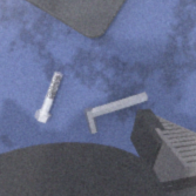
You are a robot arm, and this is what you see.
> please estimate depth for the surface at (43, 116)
17.5 cm
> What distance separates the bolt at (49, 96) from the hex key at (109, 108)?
4.3 cm
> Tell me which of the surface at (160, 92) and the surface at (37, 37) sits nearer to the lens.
The surface at (37, 37)
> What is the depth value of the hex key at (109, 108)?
18.5 cm
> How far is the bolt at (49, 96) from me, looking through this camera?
17.2 cm
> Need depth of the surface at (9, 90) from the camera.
17.3 cm
